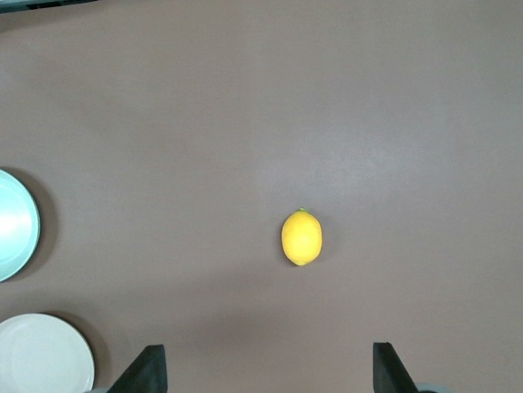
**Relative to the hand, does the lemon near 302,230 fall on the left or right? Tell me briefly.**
To reach the lemon near 302,230, the hand has to go right.

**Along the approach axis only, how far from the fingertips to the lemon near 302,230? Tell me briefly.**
Along the tool axis, the lemon near 302,230 sits beyond the tool tip by 15.4 in.

